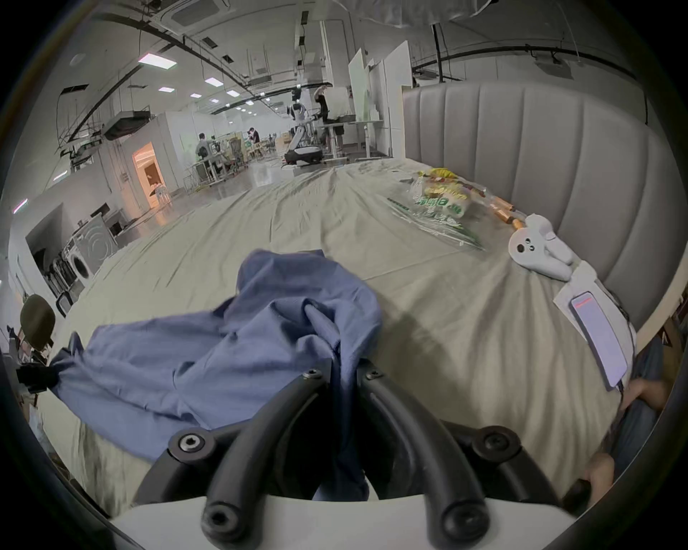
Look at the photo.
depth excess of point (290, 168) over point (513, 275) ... 2494 mm
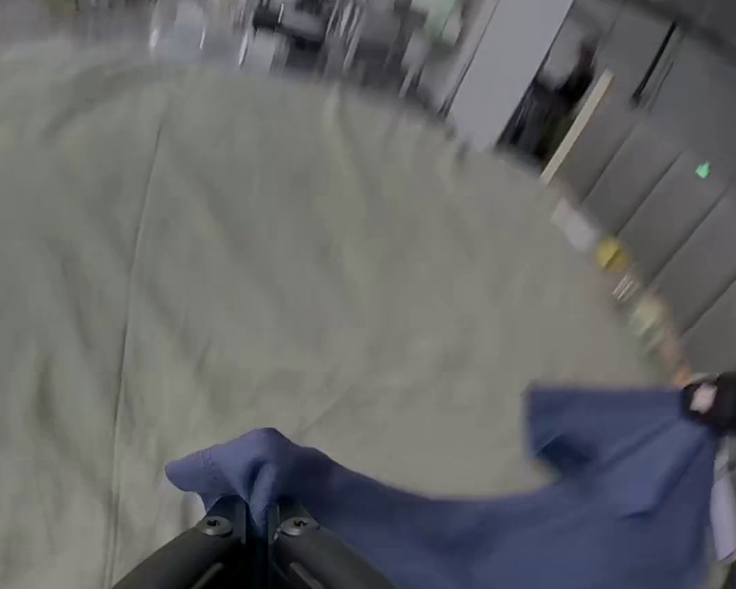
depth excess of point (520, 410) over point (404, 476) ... 123 mm
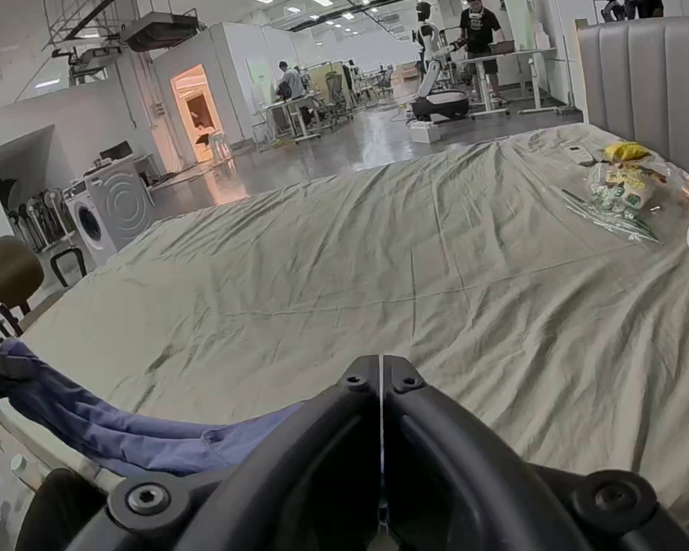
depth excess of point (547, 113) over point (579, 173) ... 2165 mm
